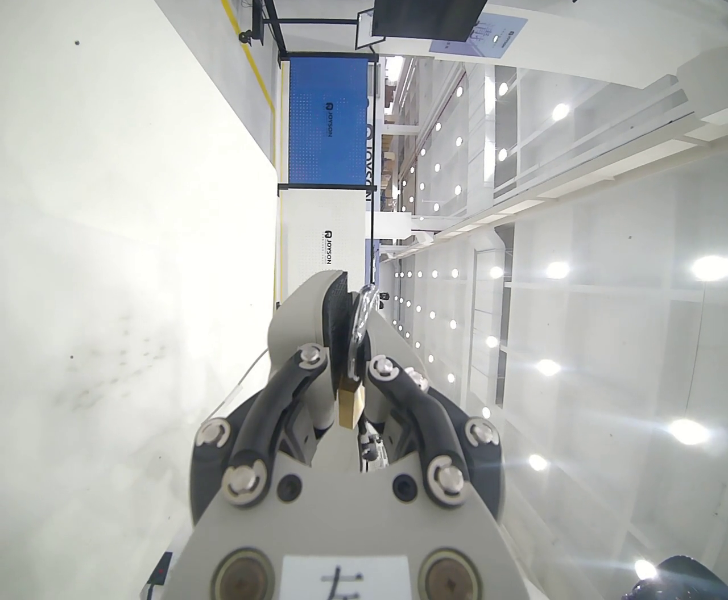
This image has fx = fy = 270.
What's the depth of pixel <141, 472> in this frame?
I'd say 10 inches.
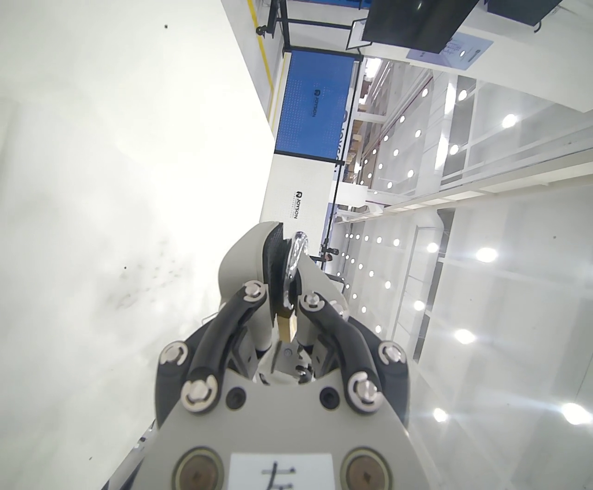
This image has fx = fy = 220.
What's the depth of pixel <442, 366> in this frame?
I'd say 177 inches.
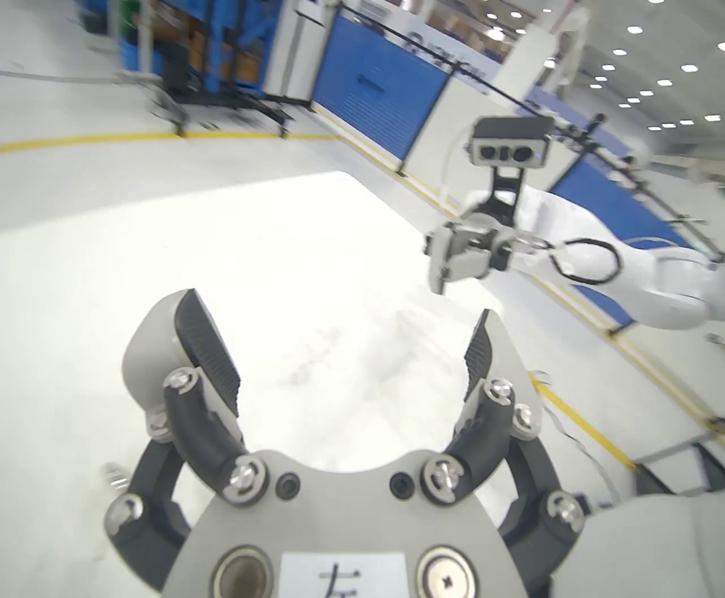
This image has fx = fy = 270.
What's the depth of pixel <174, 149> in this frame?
I'd say 64 inches.
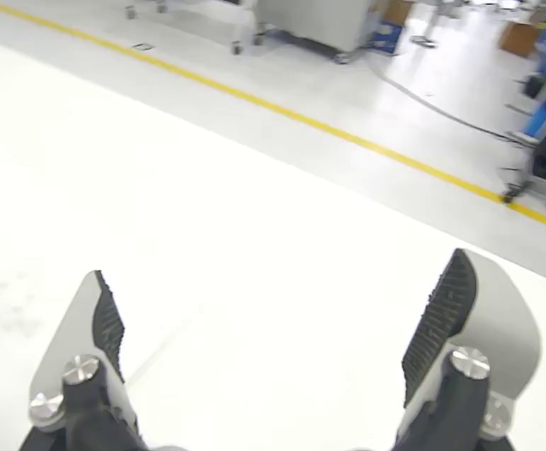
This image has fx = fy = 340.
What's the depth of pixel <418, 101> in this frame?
I'd say 102 inches.
